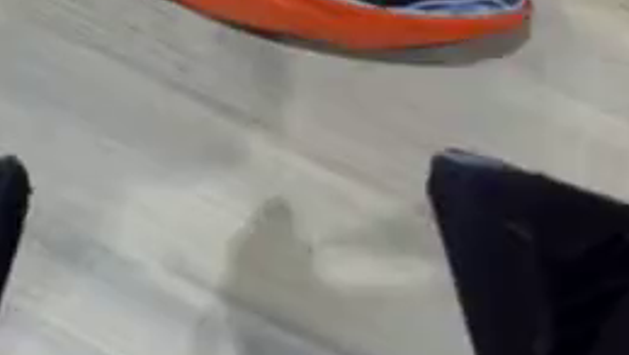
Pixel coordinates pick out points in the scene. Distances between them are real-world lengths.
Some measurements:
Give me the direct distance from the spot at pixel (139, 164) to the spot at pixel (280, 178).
About 79 millimetres
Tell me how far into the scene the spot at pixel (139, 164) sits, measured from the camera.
About 490 millimetres
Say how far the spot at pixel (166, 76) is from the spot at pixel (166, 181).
About 59 millimetres
